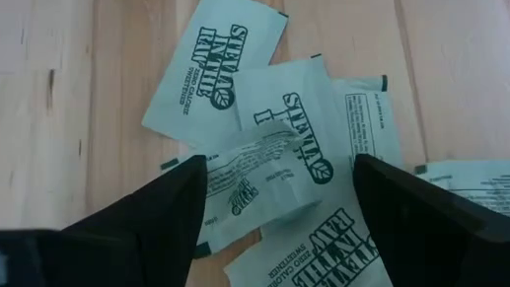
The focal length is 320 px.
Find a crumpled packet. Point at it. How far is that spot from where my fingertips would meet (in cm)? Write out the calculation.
Where the fingertips would meet: at (283, 171), depth ≈ 11.0 cm
Crumpled packet: at (261, 171), depth ≈ 11.3 cm
Ahead = object depth − fingertip depth = 11.3 − 11.0 = 0.3 cm
Right of the fingertips ≈ -0.7 cm
Down from the fingertips ≈ 0.1 cm
Total distance = √(ahead² + right² + down²) = √(0.3² + (-0.7)² + 0.1²) = 0.8 cm
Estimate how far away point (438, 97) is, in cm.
11.8
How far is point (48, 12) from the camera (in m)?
0.133
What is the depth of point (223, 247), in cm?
10.8
